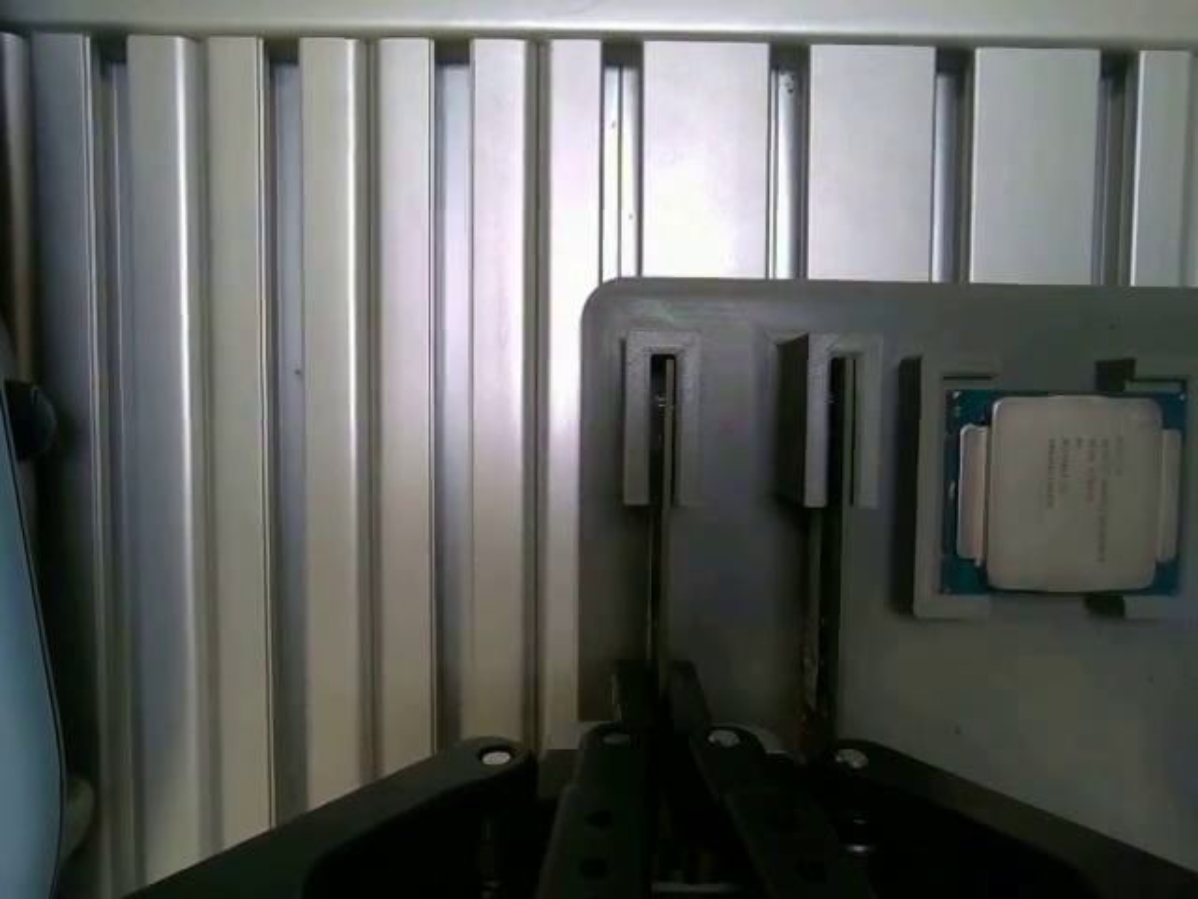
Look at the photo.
Prompt: For the shortest reach from an image edge to the grey fixture plate at (x=1058, y=701), should the arm enter from the left or right edge?
Response: right

Prompt: After a vertical flip of this frame, where would the grey fixture plate at (x=1058, y=701) appear: left or right?
Response: right

Prompt: Turning the image 90 degrees clockwise, in which half would the square silver processor land, bottom or top?
Response: bottom

